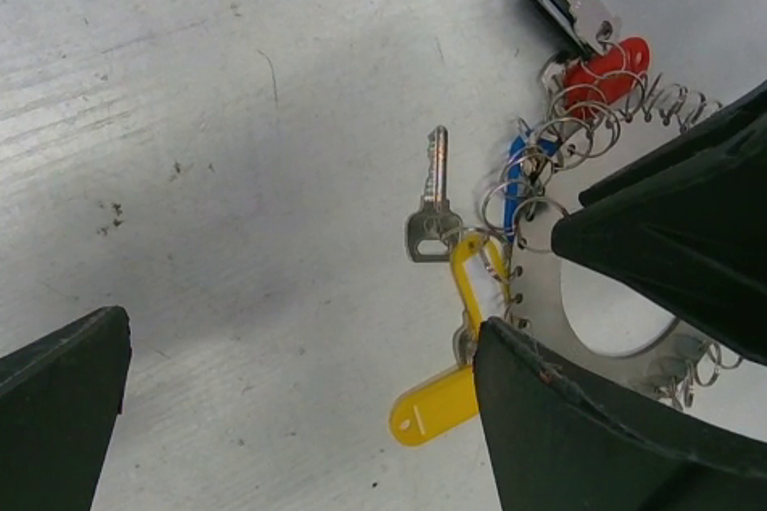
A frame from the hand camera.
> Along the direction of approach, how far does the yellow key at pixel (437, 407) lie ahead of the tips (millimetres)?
34 millimetres
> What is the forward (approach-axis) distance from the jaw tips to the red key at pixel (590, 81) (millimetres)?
142 millimetres
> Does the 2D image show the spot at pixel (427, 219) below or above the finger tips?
above
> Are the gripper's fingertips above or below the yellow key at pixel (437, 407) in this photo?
above
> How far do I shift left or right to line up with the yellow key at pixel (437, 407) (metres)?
right 0.052 metres
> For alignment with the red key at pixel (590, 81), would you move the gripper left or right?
right
